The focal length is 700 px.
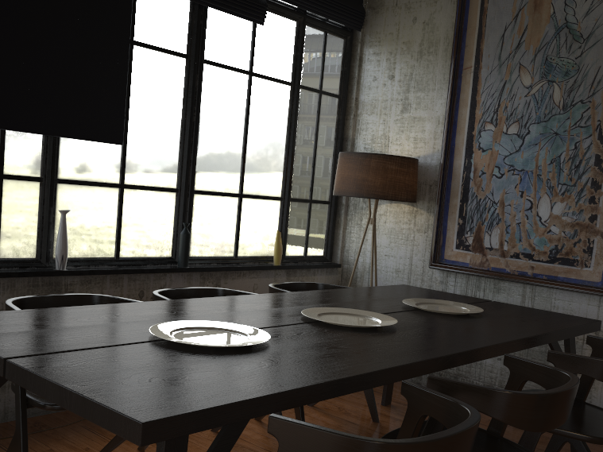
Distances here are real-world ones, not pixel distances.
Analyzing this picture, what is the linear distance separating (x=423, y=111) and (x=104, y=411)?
5.01 m

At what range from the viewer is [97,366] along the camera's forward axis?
2465mm

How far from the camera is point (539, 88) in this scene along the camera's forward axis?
18.7 feet

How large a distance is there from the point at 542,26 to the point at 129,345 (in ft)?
14.5

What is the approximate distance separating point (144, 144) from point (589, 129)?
3401mm

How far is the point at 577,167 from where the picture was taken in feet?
17.9

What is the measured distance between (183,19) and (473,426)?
4.23m

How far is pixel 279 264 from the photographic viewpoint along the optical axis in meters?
6.36

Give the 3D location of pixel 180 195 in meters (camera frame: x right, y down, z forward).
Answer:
(-0.95, -0.24, 5.61)

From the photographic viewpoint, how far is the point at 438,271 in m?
6.33

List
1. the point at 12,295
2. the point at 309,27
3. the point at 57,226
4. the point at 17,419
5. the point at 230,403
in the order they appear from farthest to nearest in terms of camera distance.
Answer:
the point at 309,27, the point at 57,226, the point at 12,295, the point at 17,419, the point at 230,403

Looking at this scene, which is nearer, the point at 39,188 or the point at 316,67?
the point at 39,188

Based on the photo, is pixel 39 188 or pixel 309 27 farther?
pixel 309 27

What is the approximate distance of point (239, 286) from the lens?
606 centimetres

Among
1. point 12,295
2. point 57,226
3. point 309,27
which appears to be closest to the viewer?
point 12,295

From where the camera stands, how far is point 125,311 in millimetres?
3518

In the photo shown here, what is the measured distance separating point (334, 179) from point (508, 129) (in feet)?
6.03

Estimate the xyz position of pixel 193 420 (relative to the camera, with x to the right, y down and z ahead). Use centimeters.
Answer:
(-32, 58, 207)

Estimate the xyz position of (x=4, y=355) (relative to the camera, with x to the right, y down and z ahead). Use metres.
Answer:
(-1.05, 0.46, 2.51)

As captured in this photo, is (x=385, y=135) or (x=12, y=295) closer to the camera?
(x=12, y=295)

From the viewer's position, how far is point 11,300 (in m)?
3.62

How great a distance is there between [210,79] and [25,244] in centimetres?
199

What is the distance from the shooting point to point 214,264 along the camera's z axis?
5.91m
